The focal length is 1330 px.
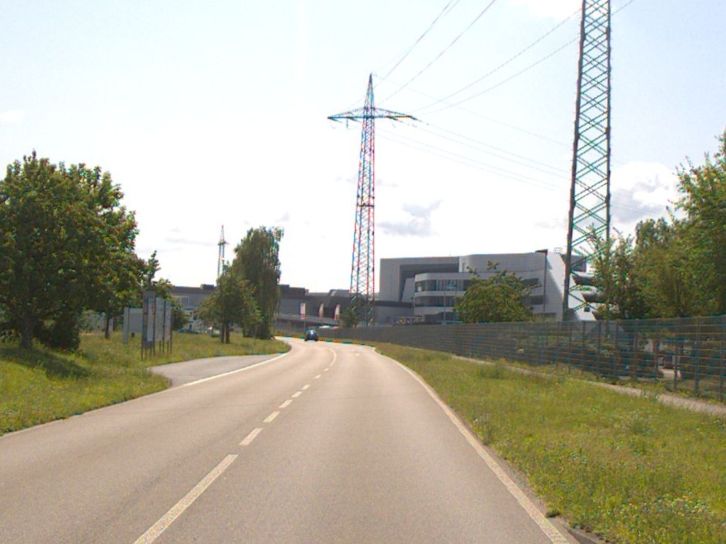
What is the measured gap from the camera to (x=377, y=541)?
987 cm

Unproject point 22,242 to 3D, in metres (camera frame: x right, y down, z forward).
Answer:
(-9.88, -0.82, 38.63)

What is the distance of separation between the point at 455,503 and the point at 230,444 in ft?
20.1

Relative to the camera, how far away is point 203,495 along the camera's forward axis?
1233 cm

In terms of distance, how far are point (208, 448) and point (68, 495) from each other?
495cm

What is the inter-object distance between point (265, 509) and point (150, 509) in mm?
989

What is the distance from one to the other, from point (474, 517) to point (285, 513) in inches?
62.8

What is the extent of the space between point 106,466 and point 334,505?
154 inches

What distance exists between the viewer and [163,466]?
15.0m

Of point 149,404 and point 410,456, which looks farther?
point 149,404

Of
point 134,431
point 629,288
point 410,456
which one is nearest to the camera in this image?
point 410,456

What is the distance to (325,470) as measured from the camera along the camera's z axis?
48.6 feet

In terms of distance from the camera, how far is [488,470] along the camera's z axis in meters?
15.1

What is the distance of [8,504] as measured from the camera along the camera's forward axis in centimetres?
1152

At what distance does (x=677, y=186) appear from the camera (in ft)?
132

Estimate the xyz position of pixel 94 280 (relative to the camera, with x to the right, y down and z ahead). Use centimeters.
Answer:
(-797, 23, 3944)

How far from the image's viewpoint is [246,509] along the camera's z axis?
11.5m

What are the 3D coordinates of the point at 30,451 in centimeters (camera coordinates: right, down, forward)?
(-419, 215, 1672)

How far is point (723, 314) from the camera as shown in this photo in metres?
37.6

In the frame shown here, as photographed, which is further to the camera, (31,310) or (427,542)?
(31,310)

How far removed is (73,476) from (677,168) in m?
29.5

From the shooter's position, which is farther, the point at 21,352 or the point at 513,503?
the point at 21,352

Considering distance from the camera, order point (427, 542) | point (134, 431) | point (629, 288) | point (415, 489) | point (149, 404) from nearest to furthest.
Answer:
point (427, 542) < point (415, 489) < point (134, 431) < point (149, 404) < point (629, 288)
